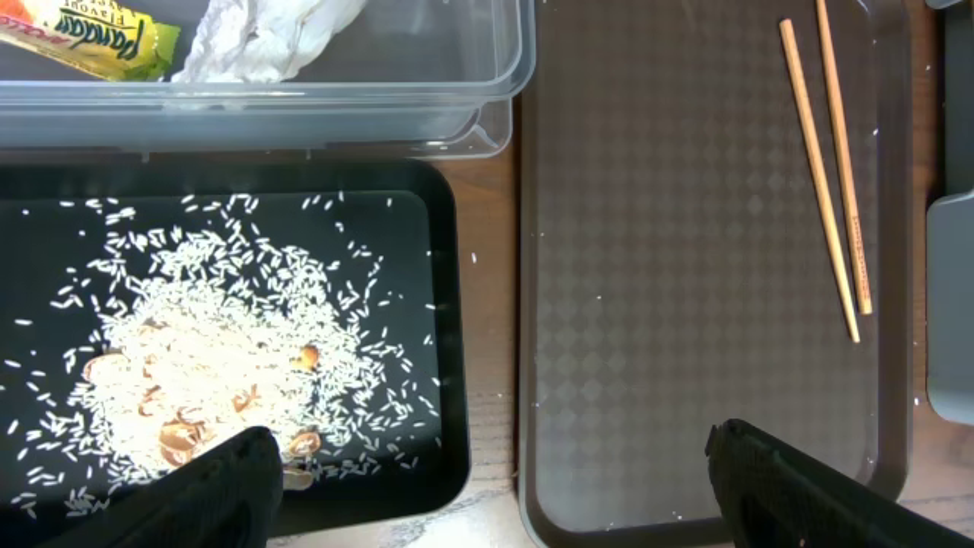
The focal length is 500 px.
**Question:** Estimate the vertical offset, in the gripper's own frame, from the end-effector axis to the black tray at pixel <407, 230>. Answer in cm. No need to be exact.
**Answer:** Down 3 centimetres

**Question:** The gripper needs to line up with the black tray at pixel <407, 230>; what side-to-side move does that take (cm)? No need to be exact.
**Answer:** Left 5 centimetres

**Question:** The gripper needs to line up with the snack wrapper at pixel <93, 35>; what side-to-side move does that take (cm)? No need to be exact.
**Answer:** Left 20 centimetres

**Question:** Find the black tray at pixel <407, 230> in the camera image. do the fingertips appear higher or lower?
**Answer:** Lower

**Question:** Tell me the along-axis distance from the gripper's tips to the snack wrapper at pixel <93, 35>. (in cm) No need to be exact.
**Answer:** Roughly 20 centimetres

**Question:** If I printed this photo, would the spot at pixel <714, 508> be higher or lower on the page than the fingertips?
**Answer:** Lower

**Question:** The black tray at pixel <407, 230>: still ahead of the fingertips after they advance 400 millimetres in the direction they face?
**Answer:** No

